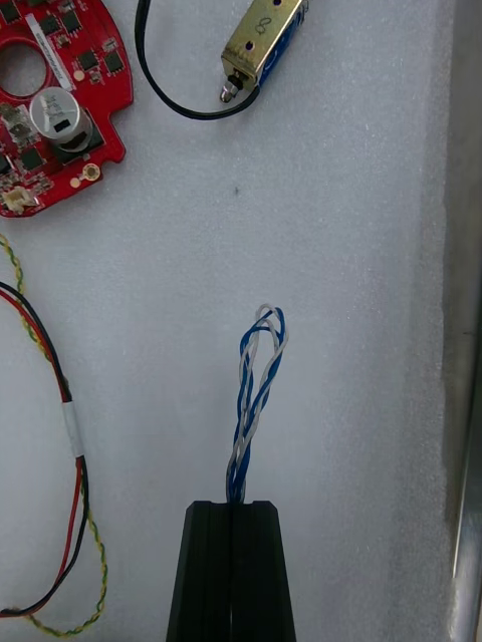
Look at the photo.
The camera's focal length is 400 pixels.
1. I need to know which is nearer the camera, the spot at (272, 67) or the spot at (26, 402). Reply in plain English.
The spot at (272, 67) is closest.
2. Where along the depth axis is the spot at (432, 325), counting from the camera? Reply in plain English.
Its depth is about 15.0 centimeters.
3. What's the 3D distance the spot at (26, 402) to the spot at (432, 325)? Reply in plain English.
That's roughly 16.7 centimeters.
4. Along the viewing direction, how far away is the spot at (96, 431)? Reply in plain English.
16.5 centimeters from the camera.
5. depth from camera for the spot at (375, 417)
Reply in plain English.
15.7 centimeters.
